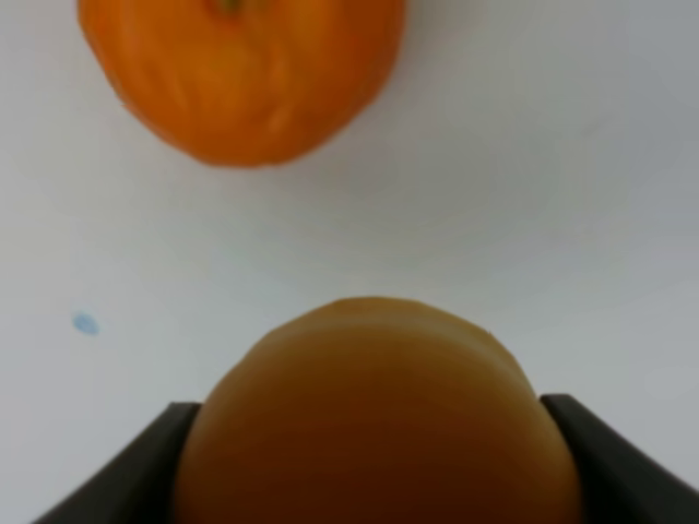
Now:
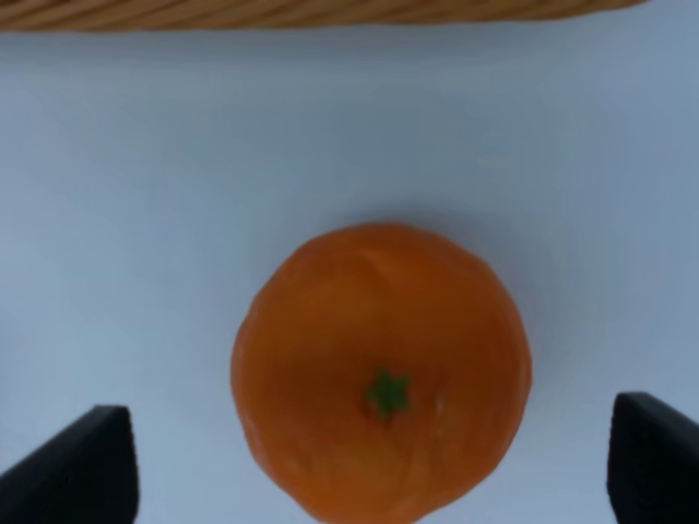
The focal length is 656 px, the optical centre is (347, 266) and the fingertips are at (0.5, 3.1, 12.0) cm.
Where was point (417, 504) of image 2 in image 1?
[294, 118]
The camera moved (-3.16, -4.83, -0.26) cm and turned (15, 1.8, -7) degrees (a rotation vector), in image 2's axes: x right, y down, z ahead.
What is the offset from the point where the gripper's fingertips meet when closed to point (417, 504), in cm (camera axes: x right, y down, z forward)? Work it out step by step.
In image 1: (294, 118)
Lens distortion: small
Corrected for the turn = (294, 118) rotated by (-15, -1.8, 7) degrees = (282, 285)
Shift in y = 285 - 504 = -219 px
Pixels from centre = 285 - 266 = 19 px
Depth = (focal length * move down - pixels from centre * move ahead) / shift = (656 * (-4.83) - 19 * (-0.26)) / (-219) = (-3168.48 - (-4.94)) / (-219) = -3163.54 / (-219) = 14.4 cm
Right of the camera = (x - centre x) * depth / focal length = (417 - 347) * 14.4 / 656 = 1.5 cm
Down from the camera = (y - centre y) * depth / focal length = (504 - 266) * 14.4 / 656 = 5.2 cm
Offset = (right, down, depth) - fingertips = (1.5, 5.2, 14.4) - (0.5, 3.1, 12.0) = (1.0, 2.1, 2.4) cm
Would the fingertips close on that exact spot? no
